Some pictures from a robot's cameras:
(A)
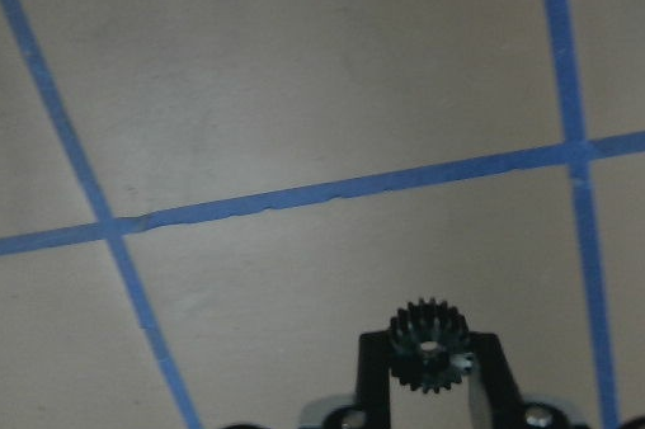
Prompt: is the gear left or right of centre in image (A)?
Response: right

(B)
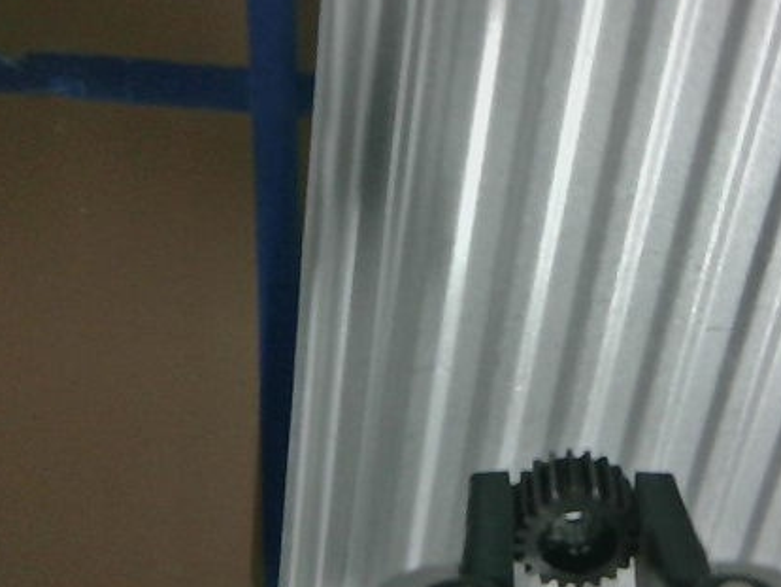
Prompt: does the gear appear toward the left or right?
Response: right

